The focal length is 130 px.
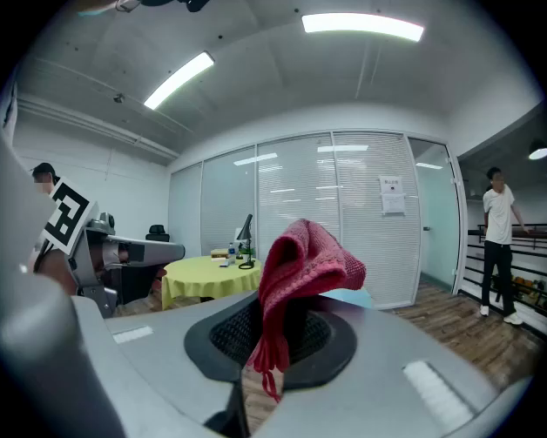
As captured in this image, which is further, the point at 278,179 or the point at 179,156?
the point at 179,156

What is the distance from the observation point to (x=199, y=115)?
2466mm

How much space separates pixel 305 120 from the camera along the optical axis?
68.70 inches

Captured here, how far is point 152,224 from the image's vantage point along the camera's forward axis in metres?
2.45

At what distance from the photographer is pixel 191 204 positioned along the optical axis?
2.42 meters

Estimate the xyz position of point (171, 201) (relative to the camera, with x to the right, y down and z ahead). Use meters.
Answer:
(-2.459, -0.426, 2.689)

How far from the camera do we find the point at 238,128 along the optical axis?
2134 millimetres

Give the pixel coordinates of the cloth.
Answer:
(301, 268)

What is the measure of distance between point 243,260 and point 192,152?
2690mm

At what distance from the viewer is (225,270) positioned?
114.8 cm

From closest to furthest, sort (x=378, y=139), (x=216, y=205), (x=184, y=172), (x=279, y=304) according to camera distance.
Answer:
(x=279, y=304)
(x=378, y=139)
(x=216, y=205)
(x=184, y=172)

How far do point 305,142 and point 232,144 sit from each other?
127.7 cm

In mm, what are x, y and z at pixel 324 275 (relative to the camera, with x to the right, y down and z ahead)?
(27, 31, 65)

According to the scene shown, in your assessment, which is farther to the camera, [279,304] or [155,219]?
[155,219]

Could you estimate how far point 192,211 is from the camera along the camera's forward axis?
2389mm

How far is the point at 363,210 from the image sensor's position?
4.811ft

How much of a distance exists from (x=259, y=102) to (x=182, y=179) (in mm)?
2306

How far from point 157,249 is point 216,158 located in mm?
2595
